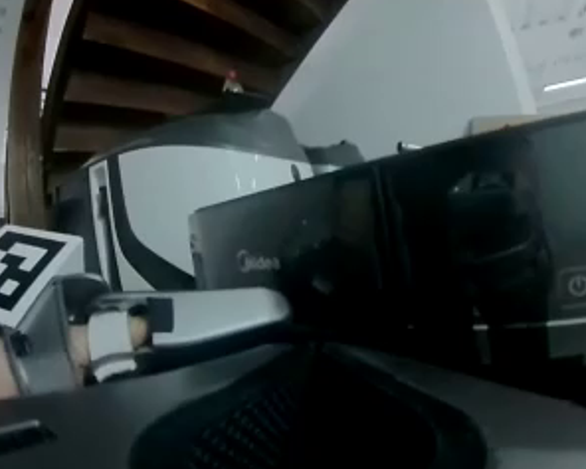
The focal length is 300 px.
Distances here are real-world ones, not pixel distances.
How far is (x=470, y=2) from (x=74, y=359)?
1.972 m

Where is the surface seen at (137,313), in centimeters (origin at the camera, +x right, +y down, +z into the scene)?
(-8.0, 4.2, 14.7)

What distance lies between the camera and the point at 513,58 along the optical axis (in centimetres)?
131.5

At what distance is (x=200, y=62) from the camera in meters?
1.315

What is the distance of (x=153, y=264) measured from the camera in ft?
1.802

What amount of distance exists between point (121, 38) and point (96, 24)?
120 millimetres

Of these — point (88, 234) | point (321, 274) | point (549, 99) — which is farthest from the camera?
point (549, 99)

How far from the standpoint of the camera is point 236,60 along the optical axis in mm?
1492

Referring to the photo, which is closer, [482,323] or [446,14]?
[482,323]

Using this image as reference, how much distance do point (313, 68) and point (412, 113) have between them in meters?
0.684

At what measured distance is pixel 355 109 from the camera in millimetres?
1609

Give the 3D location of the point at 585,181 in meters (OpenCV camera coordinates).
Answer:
(0.125, -0.019, 0.092)

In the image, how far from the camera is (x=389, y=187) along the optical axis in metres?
0.148

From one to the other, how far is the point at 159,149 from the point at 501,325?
0.580 m

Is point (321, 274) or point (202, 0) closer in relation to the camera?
point (321, 274)

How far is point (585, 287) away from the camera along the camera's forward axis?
0.099m

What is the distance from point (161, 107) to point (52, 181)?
657 mm

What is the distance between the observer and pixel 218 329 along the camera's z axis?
151 millimetres

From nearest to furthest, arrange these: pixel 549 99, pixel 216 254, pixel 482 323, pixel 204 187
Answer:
1. pixel 482 323
2. pixel 216 254
3. pixel 204 187
4. pixel 549 99

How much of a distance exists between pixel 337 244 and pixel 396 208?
0.137ft

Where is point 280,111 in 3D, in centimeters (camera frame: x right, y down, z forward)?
(-9.4, -79.9, 184.5)

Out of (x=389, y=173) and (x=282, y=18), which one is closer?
(x=389, y=173)

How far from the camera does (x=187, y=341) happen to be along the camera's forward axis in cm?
14.1
